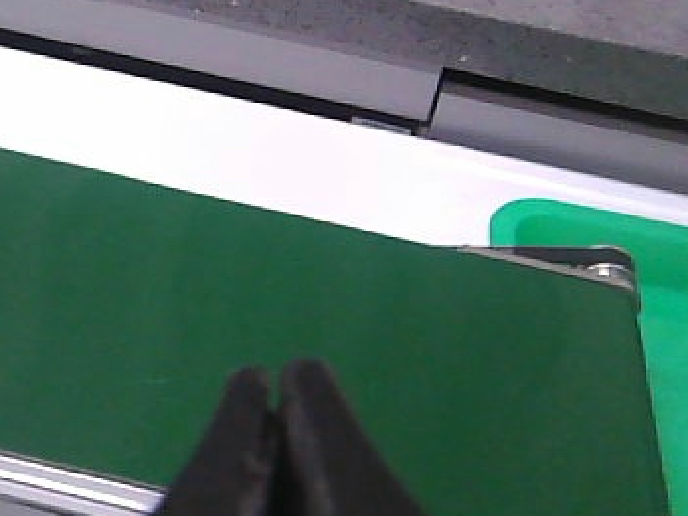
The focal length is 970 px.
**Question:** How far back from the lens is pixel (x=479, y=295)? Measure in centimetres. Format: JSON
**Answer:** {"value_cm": 40.7}

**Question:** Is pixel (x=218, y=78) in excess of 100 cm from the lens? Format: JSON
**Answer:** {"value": false}

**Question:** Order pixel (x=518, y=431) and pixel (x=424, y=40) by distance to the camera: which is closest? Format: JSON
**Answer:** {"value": "pixel (x=518, y=431)"}

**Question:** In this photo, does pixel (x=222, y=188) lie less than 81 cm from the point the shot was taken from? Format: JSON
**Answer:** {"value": true}

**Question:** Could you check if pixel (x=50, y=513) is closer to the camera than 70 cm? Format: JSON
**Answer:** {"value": true}

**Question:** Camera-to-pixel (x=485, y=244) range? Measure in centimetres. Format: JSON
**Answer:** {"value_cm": 54.3}

